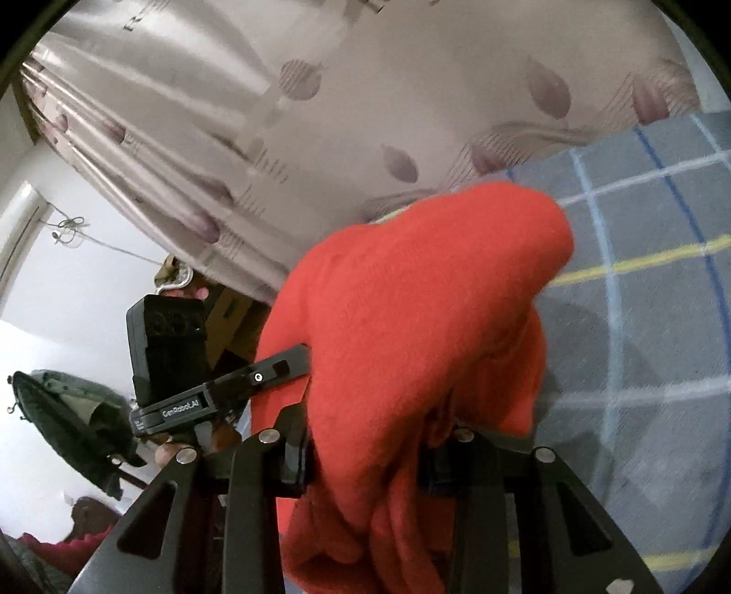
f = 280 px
Question: Tell me if the spot at (329, 461) is farther away than the spot at (198, 408). (yes/no)
Answer: no

Question: What is the depth value of the spot at (129, 264)?
Answer: Depth: 1.181 m.

Question: Report the depth value at the spot at (152, 233).
Answer: The camera is 0.908 m from the spot at (152, 233).

Question: i need the depth for the spot at (383, 525)
Answer: Approximately 0.068 m.

Question: Quick one: depth of the spot at (585, 406)?
Answer: Close to 0.137 m.

Question: Along the viewing direction, how far away is the spot at (358, 495)?
Answer: 0.067 m or so.

Question: Estimate how far the spot at (152, 233) lies from the spot at (329, 461) in the physical scene.
Answer: Straight line: 1.266 m.

Question: What is the direct line distance between the spot at (585, 406) and the spot at (383, 525)?
Answer: Looks like 0.159 m.

